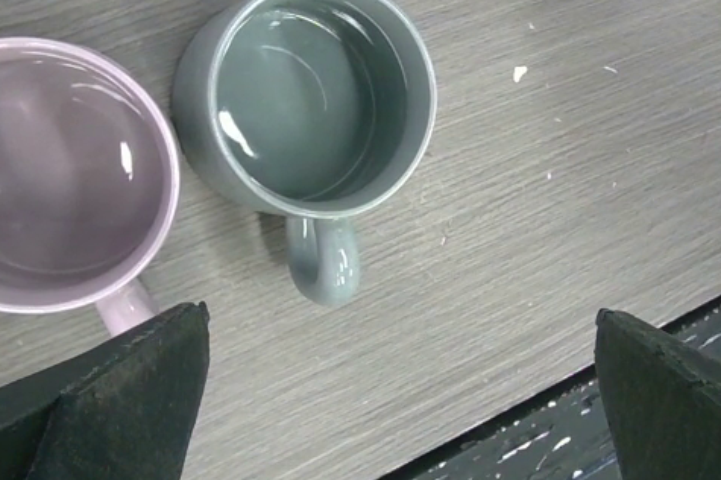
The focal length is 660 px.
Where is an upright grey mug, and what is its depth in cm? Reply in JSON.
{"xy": [307, 97], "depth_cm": 32.7}
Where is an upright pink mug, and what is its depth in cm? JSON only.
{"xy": [23, 173], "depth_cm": 28.4}
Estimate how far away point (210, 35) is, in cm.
25.1
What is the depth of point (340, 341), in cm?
35.4
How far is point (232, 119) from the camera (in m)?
0.314
